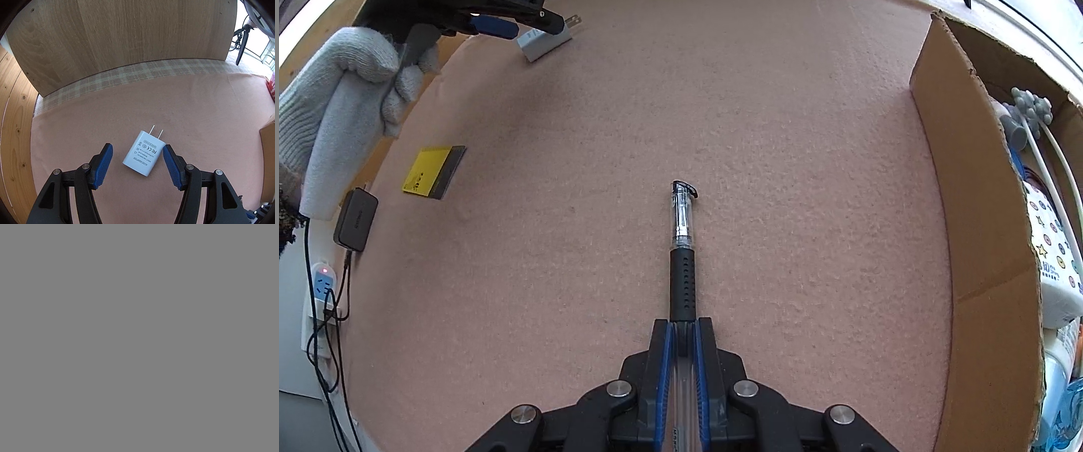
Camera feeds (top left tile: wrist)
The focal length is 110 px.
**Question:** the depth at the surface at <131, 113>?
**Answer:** approx. 15.8 cm

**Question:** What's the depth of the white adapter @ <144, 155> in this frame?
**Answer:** approx. 11.4 cm

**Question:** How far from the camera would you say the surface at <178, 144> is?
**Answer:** approx. 13.7 cm

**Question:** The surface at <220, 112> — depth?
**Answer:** approx. 14.9 cm

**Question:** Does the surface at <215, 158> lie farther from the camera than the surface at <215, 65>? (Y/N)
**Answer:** N

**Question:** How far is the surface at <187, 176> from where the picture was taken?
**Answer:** approx. 6.1 cm

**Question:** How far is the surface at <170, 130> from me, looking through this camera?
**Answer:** approx. 14.5 cm

